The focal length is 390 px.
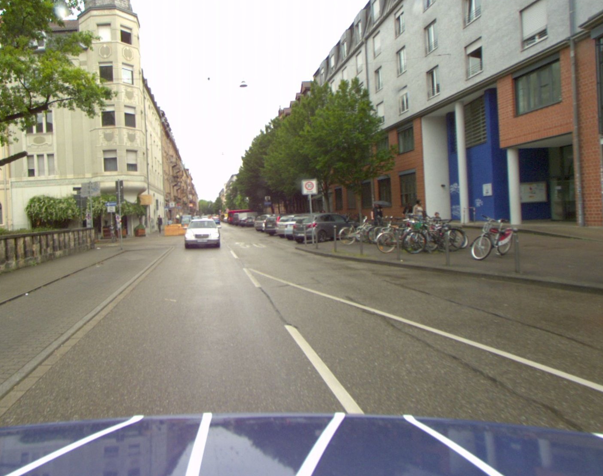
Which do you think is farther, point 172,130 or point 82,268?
point 172,130

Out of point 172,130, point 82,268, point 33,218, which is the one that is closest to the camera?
point 82,268

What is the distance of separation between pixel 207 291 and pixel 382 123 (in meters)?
21.0

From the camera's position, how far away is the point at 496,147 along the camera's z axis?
22306mm

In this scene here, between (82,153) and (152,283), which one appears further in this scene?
(82,153)

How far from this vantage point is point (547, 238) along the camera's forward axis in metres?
16.4

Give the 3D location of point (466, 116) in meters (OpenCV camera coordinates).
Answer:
(9.03, -7.11, 25.35)

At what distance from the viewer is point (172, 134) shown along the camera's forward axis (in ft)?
228

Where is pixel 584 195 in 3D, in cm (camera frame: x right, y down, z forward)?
(1004, -165, 1749)

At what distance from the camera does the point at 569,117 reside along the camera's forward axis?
17.7 meters

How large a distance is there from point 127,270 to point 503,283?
971 cm

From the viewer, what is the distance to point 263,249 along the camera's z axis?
62.5ft

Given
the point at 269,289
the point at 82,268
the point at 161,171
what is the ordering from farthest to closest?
the point at 161,171 → the point at 82,268 → the point at 269,289

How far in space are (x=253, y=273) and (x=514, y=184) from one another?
14786 mm

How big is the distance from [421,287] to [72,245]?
13573mm

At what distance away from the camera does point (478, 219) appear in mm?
24304

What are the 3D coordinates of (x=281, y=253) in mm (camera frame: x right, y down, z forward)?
(-1087, 651, 17339)

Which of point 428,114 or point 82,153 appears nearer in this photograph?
point 428,114

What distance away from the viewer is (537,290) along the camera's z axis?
895 cm

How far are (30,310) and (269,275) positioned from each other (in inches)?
244

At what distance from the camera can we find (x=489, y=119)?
881 inches

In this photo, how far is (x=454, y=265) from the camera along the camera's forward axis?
11.9 metres

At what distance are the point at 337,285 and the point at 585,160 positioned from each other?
1268 centimetres
